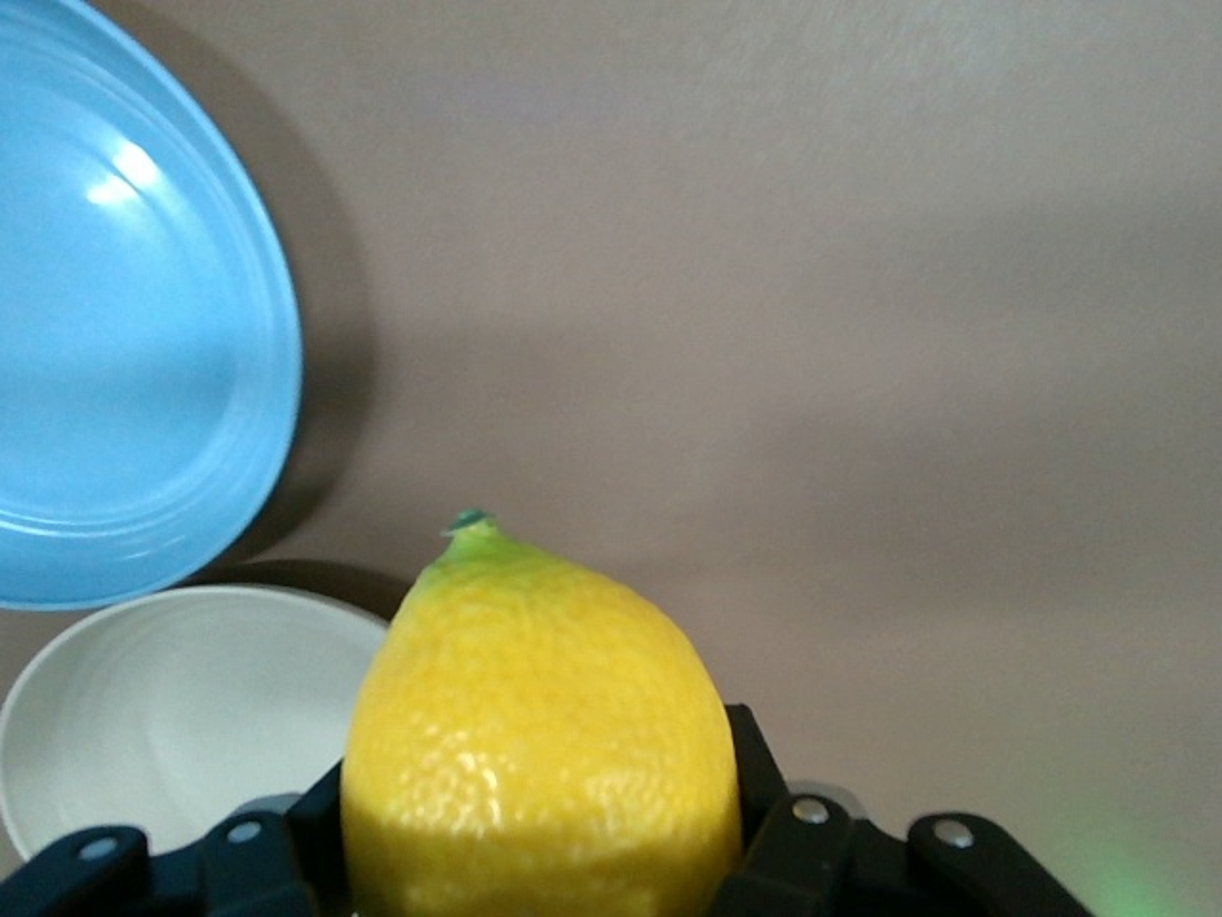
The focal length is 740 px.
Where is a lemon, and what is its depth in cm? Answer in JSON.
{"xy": [541, 753], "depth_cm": 10.4}
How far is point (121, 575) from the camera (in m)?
0.251
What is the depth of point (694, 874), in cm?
10.7
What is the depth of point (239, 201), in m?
0.211
